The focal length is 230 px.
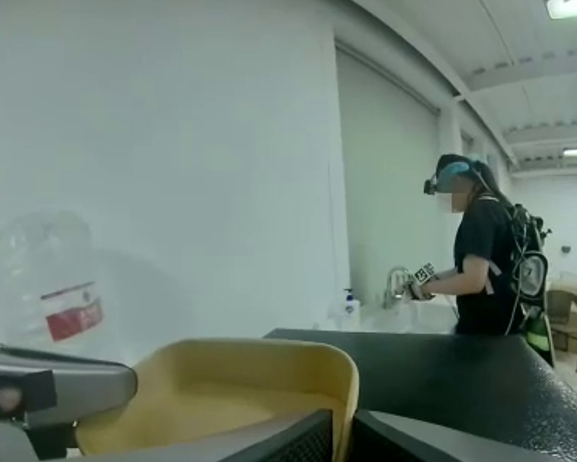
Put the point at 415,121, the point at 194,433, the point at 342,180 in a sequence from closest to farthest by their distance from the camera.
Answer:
the point at 194,433, the point at 342,180, the point at 415,121

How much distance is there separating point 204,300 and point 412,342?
0.706 m

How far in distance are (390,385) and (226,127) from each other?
37.02 inches

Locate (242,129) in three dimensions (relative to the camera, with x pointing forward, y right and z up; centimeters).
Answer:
(91.5, -18.0, 38.4)

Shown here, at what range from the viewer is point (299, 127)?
41.16 inches

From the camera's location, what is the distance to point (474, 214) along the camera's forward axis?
744mm

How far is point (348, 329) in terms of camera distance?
3.171ft

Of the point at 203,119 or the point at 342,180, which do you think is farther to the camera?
the point at 342,180

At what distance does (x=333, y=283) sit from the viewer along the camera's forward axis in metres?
1.070

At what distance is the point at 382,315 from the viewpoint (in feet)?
3.684

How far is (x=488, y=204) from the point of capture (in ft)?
2.360

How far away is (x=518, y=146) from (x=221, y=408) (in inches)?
166.25

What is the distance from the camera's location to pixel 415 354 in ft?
0.719

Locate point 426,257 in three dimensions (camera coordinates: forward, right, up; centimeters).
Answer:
(177.0, 115.7, -18.0)

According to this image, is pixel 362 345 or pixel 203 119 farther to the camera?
pixel 203 119

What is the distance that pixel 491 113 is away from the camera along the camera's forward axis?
2.188 meters

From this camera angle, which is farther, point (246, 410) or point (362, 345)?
point (362, 345)

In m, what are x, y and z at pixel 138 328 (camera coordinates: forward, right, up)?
(0.667, -0.486, -0.272)

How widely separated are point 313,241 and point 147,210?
2.081 ft

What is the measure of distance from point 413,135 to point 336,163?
1.134 meters

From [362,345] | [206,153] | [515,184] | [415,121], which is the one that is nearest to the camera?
[362,345]

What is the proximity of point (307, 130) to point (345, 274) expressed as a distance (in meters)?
0.688

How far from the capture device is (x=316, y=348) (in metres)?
0.134
